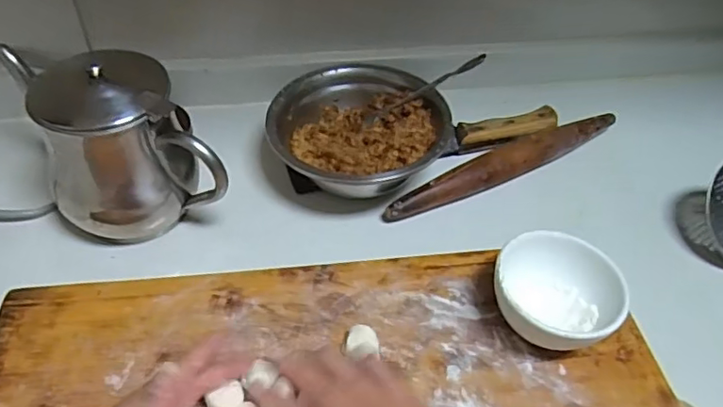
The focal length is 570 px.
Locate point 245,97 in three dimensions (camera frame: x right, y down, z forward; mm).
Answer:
(-130, -119, 647)

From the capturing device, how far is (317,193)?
576mm

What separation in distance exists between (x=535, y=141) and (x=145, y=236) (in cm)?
40.1

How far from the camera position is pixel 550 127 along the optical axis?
632 mm

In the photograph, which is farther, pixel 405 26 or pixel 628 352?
pixel 405 26

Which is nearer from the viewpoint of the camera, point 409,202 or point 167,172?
point 167,172

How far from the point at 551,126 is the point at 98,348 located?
0.493 meters

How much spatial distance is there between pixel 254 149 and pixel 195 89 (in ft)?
0.342

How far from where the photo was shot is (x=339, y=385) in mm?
374

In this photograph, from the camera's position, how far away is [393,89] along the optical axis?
0.587 meters

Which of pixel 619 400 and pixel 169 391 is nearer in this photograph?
pixel 169 391

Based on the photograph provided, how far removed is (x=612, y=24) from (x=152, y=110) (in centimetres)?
70.4

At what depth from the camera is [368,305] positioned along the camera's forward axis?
465 millimetres

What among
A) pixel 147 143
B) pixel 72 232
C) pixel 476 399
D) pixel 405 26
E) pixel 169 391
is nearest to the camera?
pixel 169 391

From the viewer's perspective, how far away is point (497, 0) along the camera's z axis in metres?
0.955

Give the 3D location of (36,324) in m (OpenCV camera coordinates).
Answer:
(-0.243, 0.091, 0.435)

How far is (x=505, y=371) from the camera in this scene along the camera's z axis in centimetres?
43.2

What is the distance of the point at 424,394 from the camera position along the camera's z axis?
16.41 inches

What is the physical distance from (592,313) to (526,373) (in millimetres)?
73

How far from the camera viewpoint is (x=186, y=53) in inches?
26.70

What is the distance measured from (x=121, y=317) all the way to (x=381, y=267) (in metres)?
0.210

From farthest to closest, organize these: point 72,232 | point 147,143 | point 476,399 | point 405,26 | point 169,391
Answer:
point 405,26
point 72,232
point 147,143
point 476,399
point 169,391

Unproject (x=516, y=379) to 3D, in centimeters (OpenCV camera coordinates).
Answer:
(11.6, 13.2, 43.0)
